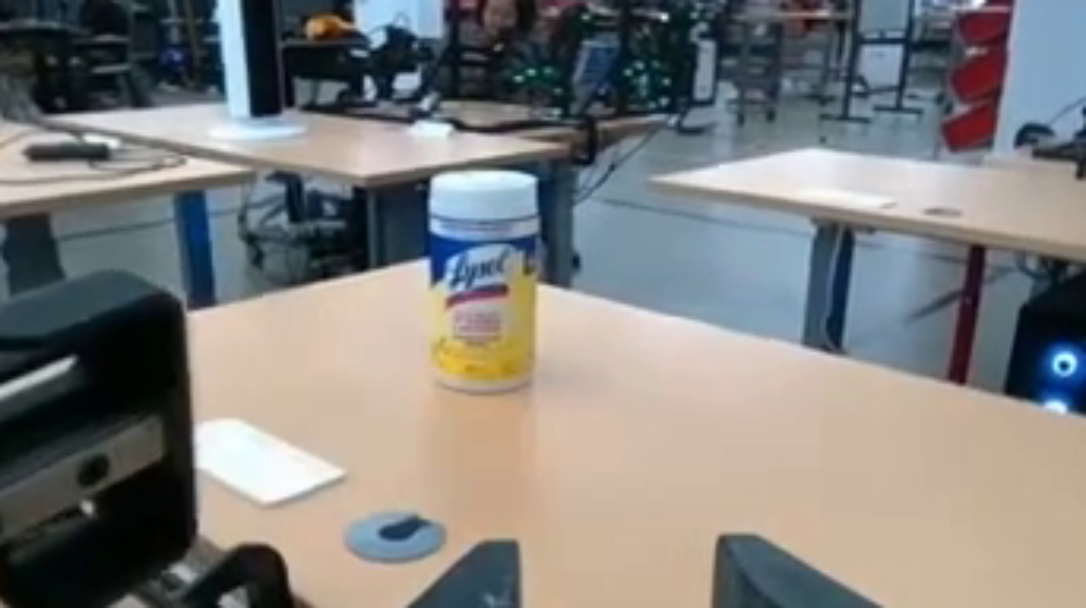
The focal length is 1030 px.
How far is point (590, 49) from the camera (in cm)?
330.5
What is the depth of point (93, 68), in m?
4.42
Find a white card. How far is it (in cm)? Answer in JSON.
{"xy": [258, 457], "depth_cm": 86.3}
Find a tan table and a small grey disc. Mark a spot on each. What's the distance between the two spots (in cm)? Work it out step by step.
Tan table: at (1024, 574), depth ≈ 68.4 cm
Small grey disc: at (394, 533), depth ≈ 74.2 cm
Offset in the image plane ≈ 42.8 cm
Depth offset = 74.2 - 68.4 = 5.8 cm
Distance = √(offset in the image plane² + depth offset²) = √(42.8² + 5.8²) = 43.2 cm
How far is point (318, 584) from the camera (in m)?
0.68
